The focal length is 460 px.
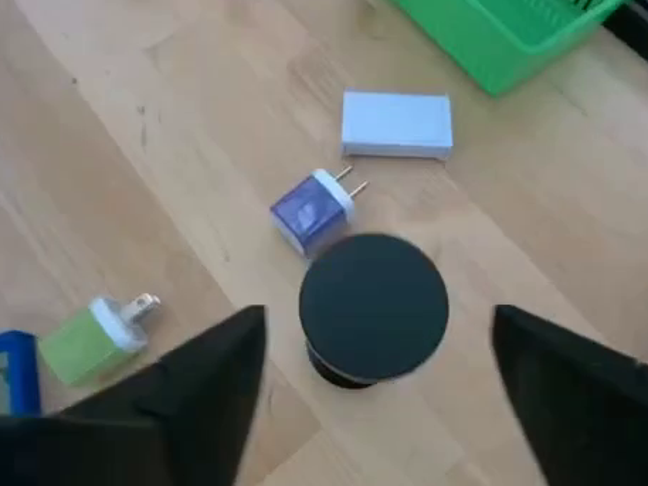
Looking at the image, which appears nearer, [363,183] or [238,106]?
[363,183]

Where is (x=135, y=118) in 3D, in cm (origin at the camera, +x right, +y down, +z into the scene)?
(-11.5, -7.6, 28.2)

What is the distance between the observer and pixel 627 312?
23.5 centimetres

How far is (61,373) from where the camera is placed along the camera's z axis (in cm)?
20.4

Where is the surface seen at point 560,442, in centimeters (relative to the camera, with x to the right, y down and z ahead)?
(4.1, 3.5, 7.8)

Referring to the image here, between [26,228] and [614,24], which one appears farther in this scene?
[614,24]

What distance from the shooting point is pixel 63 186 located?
0.874ft

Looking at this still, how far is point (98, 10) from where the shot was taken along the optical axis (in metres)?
0.31

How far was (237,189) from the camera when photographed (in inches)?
10.40

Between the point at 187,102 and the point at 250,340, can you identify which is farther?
the point at 187,102

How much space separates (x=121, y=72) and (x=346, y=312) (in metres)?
0.24

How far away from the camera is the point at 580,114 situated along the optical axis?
0.911ft

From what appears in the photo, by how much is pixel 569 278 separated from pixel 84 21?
1.124 feet

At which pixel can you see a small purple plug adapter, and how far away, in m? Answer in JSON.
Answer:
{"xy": [309, 211], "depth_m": 0.227}

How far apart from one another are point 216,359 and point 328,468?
0.540 ft

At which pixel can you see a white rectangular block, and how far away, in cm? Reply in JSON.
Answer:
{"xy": [396, 125], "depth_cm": 25.7}

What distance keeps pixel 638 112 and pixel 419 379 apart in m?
0.21

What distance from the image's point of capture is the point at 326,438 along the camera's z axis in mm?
218

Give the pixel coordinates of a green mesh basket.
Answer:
(518,21)

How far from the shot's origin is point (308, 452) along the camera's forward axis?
0.710 feet
